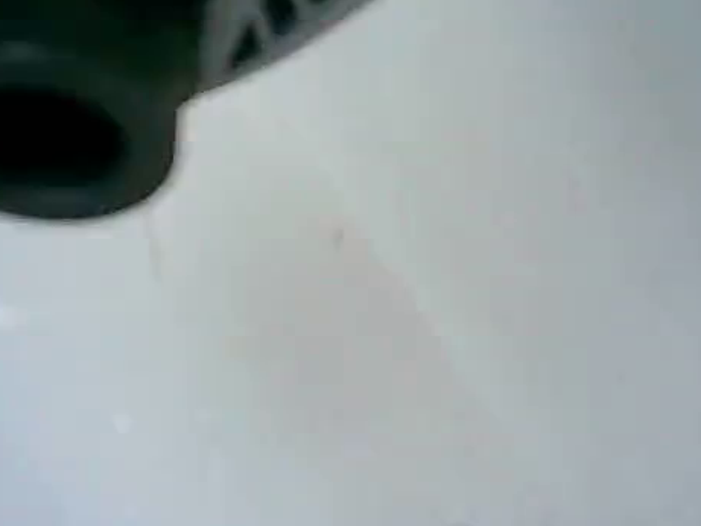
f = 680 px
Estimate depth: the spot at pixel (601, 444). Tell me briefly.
Looks like 0.222 m.
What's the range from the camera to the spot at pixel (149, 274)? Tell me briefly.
That's 0.239 m.
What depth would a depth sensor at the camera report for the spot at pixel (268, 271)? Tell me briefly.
That's 0.233 m.
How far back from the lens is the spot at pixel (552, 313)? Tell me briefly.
Roughly 0.221 m.
